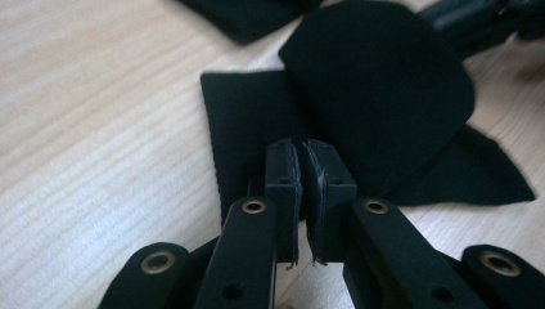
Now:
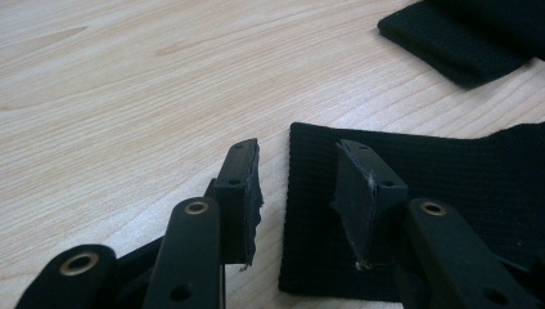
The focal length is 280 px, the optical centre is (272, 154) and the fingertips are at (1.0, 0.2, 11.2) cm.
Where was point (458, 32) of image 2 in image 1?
out of view
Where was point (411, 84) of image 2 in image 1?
[188, 46]
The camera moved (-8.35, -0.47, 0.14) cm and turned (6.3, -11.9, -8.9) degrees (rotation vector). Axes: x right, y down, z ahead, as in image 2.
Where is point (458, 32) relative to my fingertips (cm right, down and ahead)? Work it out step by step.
In image 1: out of view, so can't triangulate
Depth by eye ≈ 17.0 cm
Right of the camera = (x − centre x) × depth / focal length = (458 − 272) × 17.0 / 280 = 11.3 cm
Down from the camera = (y − centre y) × depth / focal length = (32 − 154) × 17.0 / 280 = -7.4 cm
From the fingertips = (right, down, depth) − fingertips = (11.3, -7.4, 17.0) − (1.0, 0.2, 11.2) = (10.3, -7.6, 5.8) cm
Between the fingers? no
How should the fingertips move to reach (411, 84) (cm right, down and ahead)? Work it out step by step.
In image 1: (188, 46)
Lens distortion: small
Without the rotation = (188, 46) rotated by (-6.3, 11.9, 8.9) degrees = (264, 76)
Parallax in x = 264 − 411 = -147 px
Pixels from centre = 264 − 272 = -8 px
Depth = (focal length × move right − pixels from centre × move ahead) / parallax = (280 × (-8.35) − (-8) × 0.14) / (-147) = (-2338 − (-1.12)) / (-147) = -2336.88 / (-147) = 15.9 cm
Right of the camera = (x − centre x) × depth / focal length = (411 − 272) × 15.9 / 280 = 7.9 cm
Down from the camera = (y − centre y) × depth / focal length = (84 − 154) × 15.9 / 280 = -4.0 cm
From the fingertips = (right, down, depth) − fingertips = (7.9, -4.0, 15.9) − (1.0, 0.2, 11.2) = (6.9, -4.2, 4.7) cm
Between the fingers? no
